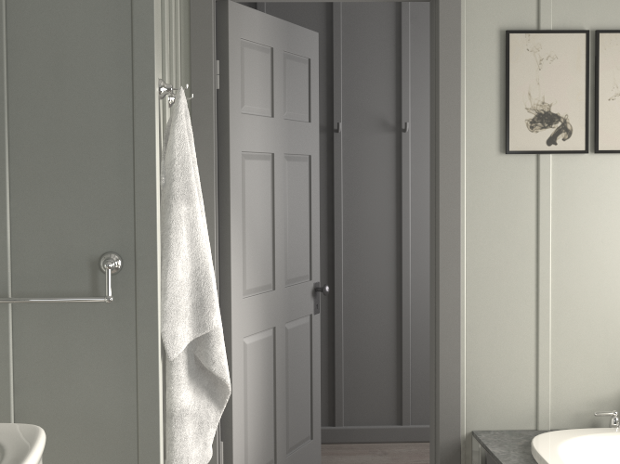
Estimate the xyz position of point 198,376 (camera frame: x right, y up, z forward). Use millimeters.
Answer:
(-309, -398, 2261)

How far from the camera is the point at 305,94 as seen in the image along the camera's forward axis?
12.0 feet

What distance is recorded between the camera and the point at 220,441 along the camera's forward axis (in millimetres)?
3168

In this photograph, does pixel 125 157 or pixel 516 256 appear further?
pixel 516 256

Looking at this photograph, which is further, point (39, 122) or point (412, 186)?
point (412, 186)

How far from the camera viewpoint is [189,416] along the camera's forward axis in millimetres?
2218

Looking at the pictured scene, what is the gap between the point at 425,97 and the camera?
14.5 feet

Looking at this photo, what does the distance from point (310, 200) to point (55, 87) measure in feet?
6.19

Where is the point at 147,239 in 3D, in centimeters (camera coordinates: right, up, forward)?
(-40, -2, 202)

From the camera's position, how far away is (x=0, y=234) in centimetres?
198

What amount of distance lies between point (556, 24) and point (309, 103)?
1.12 m

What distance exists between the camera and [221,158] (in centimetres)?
310

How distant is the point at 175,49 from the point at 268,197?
832 millimetres

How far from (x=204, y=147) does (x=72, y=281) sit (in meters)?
1.11

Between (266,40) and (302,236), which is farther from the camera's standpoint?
(302,236)

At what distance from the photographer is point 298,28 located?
3588mm

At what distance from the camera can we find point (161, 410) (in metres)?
2.07

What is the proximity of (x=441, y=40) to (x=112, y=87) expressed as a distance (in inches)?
58.6

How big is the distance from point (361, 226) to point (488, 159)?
4.53 ft

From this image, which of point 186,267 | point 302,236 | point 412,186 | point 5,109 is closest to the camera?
point 5,109

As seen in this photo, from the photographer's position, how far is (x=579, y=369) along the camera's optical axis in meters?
3.21

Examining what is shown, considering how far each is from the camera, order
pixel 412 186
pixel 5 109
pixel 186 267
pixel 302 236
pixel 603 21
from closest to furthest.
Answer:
pixel 5 109
pixel 186 267
pixel 603 21
pixel 302 236
pixel 412 186

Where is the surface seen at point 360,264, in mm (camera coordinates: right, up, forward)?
(267, -176, 4438)
